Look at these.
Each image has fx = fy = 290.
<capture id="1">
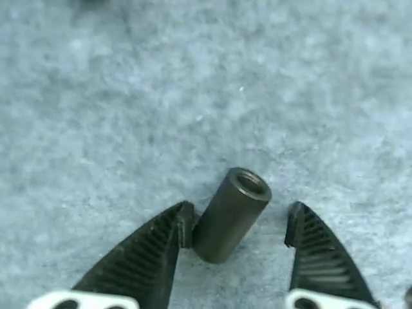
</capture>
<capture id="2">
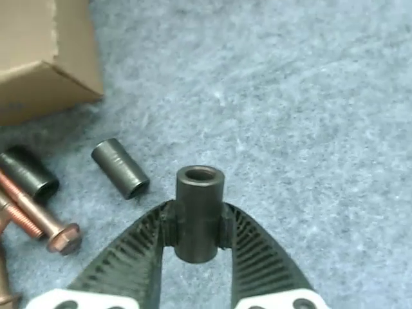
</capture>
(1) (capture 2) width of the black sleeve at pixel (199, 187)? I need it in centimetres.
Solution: around 2 cm
